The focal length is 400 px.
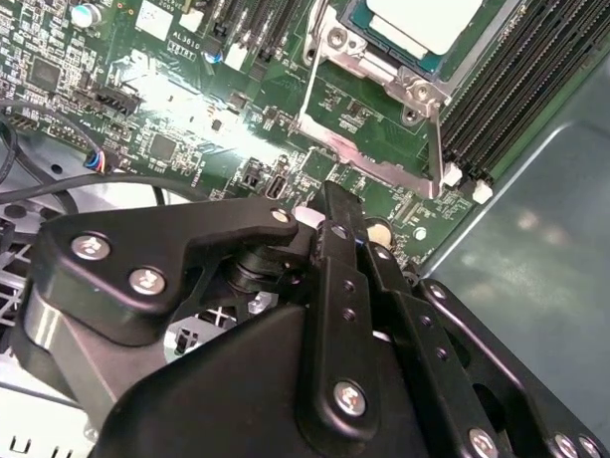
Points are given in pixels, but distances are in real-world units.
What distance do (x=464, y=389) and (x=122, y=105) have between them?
18.6 cm

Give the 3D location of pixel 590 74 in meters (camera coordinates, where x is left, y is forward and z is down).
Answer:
(-0.137, 0.186, -0.074)

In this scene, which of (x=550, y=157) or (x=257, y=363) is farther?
(x=550, y=157)

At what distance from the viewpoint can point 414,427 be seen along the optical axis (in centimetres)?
7.2

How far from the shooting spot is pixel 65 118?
0.176 meters

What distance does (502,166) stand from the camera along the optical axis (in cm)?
20.9

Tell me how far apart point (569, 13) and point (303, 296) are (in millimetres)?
179

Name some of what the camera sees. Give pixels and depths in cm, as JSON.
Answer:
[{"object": "cpu", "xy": [426, 14], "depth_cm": 16.4}]

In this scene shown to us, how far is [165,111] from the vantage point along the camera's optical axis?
19.1 cm

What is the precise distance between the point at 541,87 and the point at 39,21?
0.231 m

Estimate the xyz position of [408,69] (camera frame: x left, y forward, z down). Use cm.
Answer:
(-4.7, 17.9, -7.3)

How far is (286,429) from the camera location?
0.061 m

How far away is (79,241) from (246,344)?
0.035 meters

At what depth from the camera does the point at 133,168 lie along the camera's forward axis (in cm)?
20.6

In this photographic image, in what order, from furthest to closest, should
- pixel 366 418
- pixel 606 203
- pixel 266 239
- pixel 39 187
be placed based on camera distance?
pixel 39 187 → pixel 606 203 → pixel 266 239 → pixel 366 418

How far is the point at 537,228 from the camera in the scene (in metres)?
0.180

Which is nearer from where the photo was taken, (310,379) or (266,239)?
(310,379)

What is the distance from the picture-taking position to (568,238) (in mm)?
164
